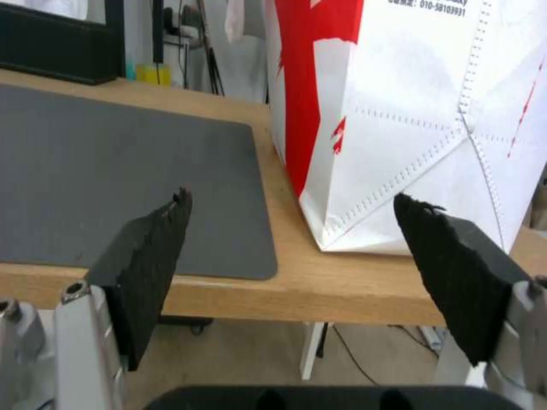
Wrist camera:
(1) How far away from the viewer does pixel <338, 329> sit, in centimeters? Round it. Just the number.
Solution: 130
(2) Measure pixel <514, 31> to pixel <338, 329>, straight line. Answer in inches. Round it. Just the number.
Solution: 48
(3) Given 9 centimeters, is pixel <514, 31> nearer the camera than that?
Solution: no
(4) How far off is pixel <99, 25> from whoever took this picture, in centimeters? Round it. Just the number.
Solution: 61
